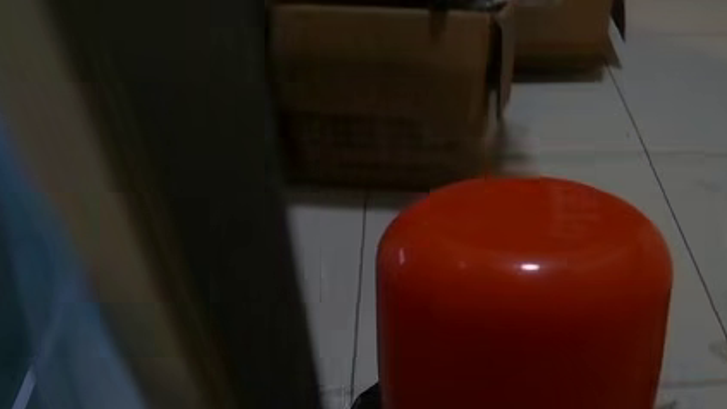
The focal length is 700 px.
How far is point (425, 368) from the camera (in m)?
0.062
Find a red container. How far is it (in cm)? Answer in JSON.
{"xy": [523, 287], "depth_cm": 5.8}
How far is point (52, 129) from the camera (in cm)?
25.1
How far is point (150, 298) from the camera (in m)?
0.307
